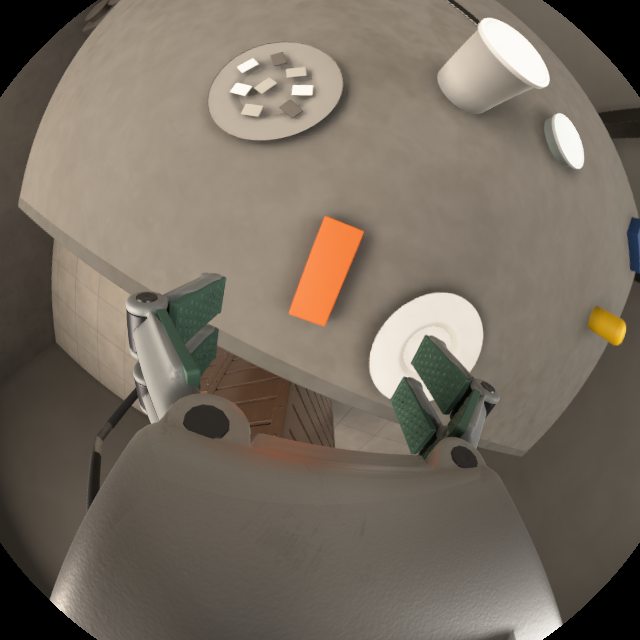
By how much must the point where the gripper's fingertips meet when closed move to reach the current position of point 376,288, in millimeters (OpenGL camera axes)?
(78, 58, -182)

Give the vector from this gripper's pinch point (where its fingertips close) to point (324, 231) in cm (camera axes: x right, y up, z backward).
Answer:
(0.6, 11.7, -12.9)

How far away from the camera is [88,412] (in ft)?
3.728

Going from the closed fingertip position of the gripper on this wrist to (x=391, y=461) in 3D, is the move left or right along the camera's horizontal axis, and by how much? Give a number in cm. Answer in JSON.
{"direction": "right", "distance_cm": 1.6}

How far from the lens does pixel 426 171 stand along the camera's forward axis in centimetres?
24.7

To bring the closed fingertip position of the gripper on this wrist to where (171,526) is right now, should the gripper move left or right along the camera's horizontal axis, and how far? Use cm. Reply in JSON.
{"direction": "left", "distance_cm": 1.6}

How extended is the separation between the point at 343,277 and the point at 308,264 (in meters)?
0.045

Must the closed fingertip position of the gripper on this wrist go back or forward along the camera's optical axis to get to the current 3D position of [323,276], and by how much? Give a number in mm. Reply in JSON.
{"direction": "forward", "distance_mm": 150}

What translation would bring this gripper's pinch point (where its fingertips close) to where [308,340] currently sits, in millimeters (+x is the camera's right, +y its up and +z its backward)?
(-16, -15, -212)

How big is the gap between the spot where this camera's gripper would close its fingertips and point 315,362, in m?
0.232

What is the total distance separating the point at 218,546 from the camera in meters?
0.016

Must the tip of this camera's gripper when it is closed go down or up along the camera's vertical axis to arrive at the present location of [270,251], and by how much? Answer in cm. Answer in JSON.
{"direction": "up", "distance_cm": 10.4}

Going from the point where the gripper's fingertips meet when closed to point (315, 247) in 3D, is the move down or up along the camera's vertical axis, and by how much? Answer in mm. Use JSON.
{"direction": "up", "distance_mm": 100}

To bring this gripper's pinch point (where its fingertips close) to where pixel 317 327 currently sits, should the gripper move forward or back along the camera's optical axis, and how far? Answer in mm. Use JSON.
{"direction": "forward", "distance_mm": 204}

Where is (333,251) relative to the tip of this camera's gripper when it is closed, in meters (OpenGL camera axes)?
(0.017, 0.095, -0.138)

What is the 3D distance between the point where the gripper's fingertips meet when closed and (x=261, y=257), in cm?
20.6

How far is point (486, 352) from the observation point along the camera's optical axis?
0.354m

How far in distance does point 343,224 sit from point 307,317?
0.404ft

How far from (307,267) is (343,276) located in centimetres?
4.4

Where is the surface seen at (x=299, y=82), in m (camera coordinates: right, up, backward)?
(-0.027, 0.310, -0.194)
